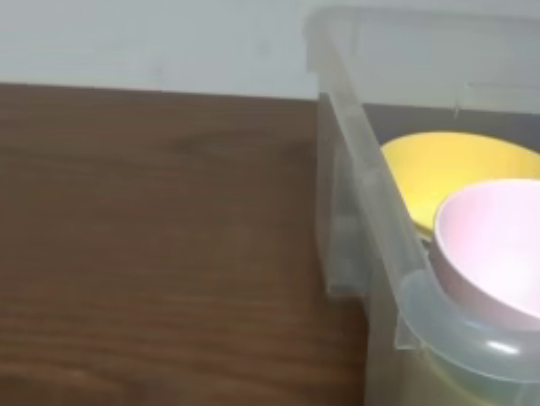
Pixel column 385, row 234 vs pixel column 457, row 22: is the first one farther from the camera?
A. Yes
B. No
Answer: B
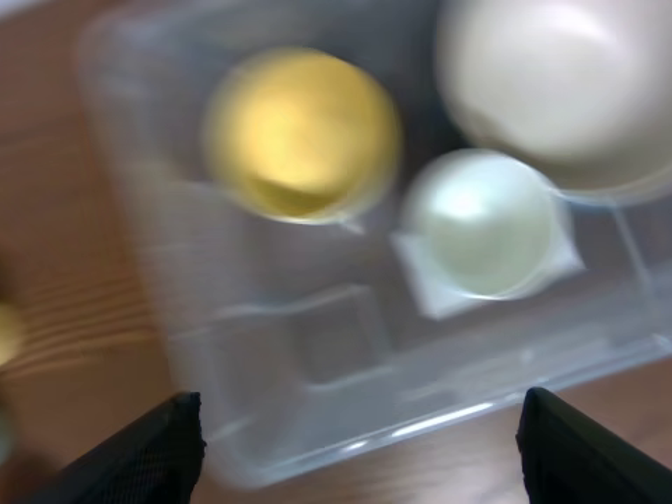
Pixel column 228, row 24 vs pixel column 458, row 161: is the first one farther from the camera?
A. Yes
B. No
Answer: A
